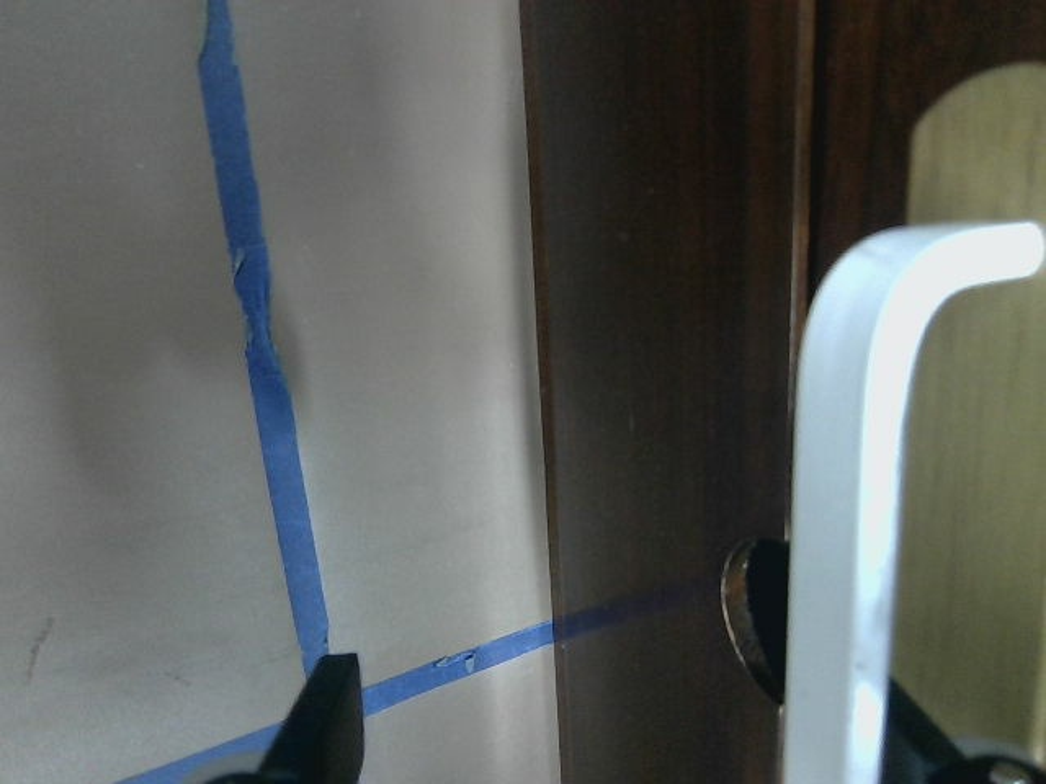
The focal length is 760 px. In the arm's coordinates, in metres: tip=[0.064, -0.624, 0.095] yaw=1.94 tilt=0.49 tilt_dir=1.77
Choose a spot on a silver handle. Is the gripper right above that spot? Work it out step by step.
Silver handle: at (842, 490)
Where the gripper would land: (427, 522)
Gap right in the picture ~ 0.005 m
Gap up in the picture ~ 0.055 m
Picture right, in the arm's axes = (cos(yaw), sin(yaw)) = (cos(1.94), sin(1.94)) = (-0.361, 0.933)
Picture up, in the arm's axes = (-sin(yaw), cos(yaw)) = (-0.933, -0.361)
Move = gap right * picture right + gap up * picture up = 0.005 * (-0.361, 0.933) + 0.055 * (-0.933, -0.361) = (-0.053, -0.015) m
Target = tip + move = (0.064, -0.624) + (-0.053, -0.015) = (0.011, -0.639) m
Length of the move = sqrt((-0.053)**2 + (-0.015)**2) = 0.055 m
Lined up (within 0.02 m)? 0.055 >= 0.02, so no
